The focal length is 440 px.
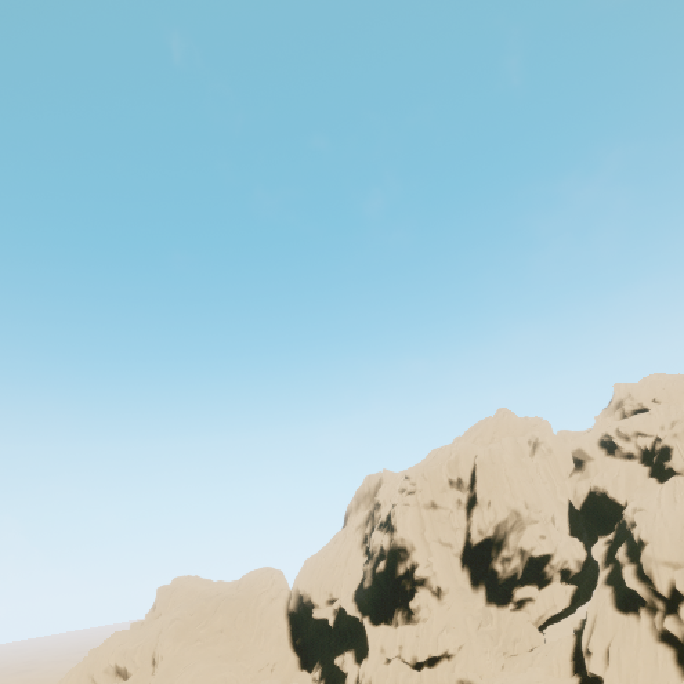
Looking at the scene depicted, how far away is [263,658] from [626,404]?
6665 cm

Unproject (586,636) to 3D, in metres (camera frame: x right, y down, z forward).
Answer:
(23.04, 28.34, 43.42)

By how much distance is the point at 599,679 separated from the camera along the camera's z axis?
39288 millimetres

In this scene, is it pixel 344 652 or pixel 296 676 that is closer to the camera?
pixel 344 652

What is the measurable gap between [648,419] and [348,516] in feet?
153

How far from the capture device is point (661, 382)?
70.0m

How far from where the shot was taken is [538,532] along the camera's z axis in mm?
53592

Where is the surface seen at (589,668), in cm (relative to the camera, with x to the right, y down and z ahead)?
(2164, 2912, 4021)

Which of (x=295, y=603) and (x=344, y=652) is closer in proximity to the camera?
(x=344, y=652)

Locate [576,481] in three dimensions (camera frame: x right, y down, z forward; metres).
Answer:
(31.89, 19.61, 63.34)

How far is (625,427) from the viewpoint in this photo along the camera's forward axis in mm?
60940

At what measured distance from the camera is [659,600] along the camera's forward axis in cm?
3990

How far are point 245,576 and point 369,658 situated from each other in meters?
34.7

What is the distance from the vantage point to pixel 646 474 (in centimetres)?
5409

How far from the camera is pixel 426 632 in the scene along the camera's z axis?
4667 centimetres

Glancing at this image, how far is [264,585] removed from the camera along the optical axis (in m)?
74.0

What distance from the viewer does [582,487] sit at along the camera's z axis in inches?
2421

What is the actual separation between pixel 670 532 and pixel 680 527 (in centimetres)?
97

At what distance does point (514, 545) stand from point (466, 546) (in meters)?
6.03

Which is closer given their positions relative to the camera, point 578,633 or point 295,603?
point 578,633

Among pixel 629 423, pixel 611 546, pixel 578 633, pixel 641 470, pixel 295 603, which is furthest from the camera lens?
pixel 295 603

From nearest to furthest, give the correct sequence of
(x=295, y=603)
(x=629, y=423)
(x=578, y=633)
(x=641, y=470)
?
1. (x=578, y=633)
2. (x=641, y=470)
3. (x=629, y=423)
4. (x=295, y=603)

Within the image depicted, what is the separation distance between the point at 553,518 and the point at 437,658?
2216 cm
